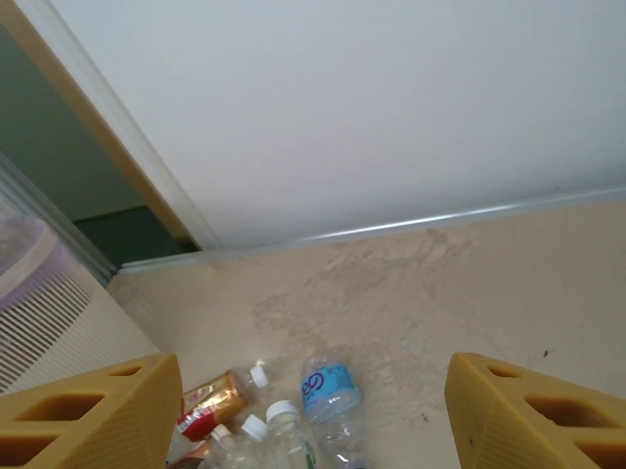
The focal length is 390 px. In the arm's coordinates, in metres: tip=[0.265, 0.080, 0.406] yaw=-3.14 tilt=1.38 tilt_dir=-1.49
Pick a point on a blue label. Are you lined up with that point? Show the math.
Blue label: at (329, 380)
Spot straight below the gripper: below the picture
Gap right in the picture ≈ -0.111 m
Gap up in the picture ≈ 0.204 m
Picture right, in the arm's axes = (cos(yaw), sin(yaw)) = (cos(-3.14), sin(-3.14)) = (-1.000, -0.002)
Picture up, in the arm's axes = (-sin(yaw), cos(yaw)) = (0.002, -1.000)
Move = gap right * picture right + gap up * picture up = -0.111 * (-1.000, -0.002) + 0.204 * (0.002, -1.000) = (0.111, -0.204) m
New position = tip + move = (0.265, 0.080) + (0.111, -0.204) = (0.376, -0.124) m
Length of the move = sqrt(0.111^2 + (-0.204)^2) = 0.232 m
Lined up (within 0.02 m)? 0.232 >= 0.02, so no
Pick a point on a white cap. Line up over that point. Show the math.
White cap: at (279, 407)
Spot straight below the gripper: below the picture
Gap right in the picture ≈ -0.178 m
Gap up in the picture ≈ 0.182 m
Picture right, in the arm's axes = (cos(yaw), sin(yaw)) = (cos(-3.14), sin(-3.14)) = (-1.000, -0.002)
Picture up, in the arm's axes = (-sin(yaw), cos(yaw)) = (0.002, -1.000)
Move = gap right * picture right + gap up * picture up = -0.178 * (-1.000, -0.002) + 0.182 * (0.002, -1.000) = (0.178, -0.182) m
New position = tip + move = (0.265, 0.080) + (0.178, -0.182) = (0.443, -0.102) m
Length of the move = sqrt(0.178^2 + (-0.182)^2) = 0.255 m
Lined up already (within 0.02 m)? 0.255 >= 0.02, so no
